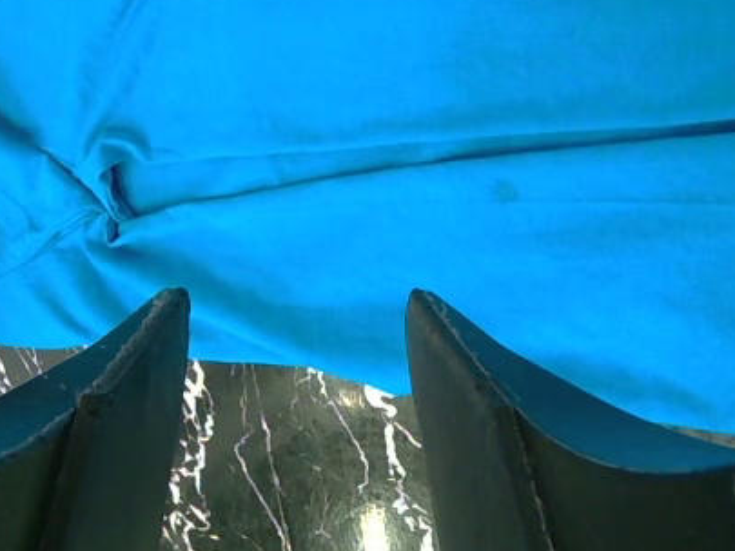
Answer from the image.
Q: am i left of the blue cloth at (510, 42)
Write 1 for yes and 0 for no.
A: 1
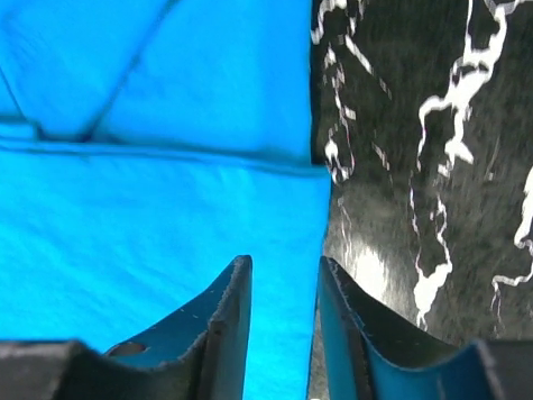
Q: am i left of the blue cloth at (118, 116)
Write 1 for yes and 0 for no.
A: 0
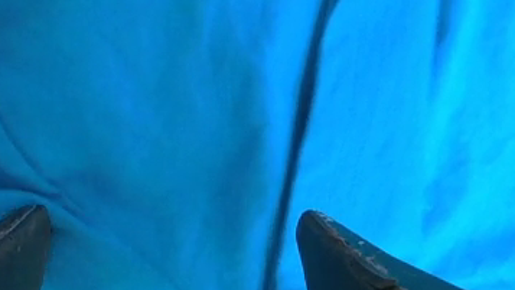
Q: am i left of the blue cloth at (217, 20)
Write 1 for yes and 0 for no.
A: 1
